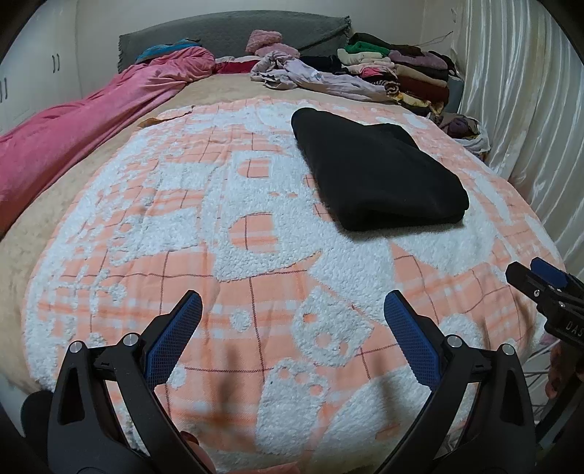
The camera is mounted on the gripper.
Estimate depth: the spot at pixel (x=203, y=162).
31.3 cm
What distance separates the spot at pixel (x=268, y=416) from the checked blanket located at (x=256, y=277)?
11.1 cm
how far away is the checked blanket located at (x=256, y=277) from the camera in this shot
18.2 cm
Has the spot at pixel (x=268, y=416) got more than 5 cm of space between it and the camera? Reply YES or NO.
YES
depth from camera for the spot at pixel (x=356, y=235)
22.1 cm
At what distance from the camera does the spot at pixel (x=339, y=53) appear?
153.8 cm
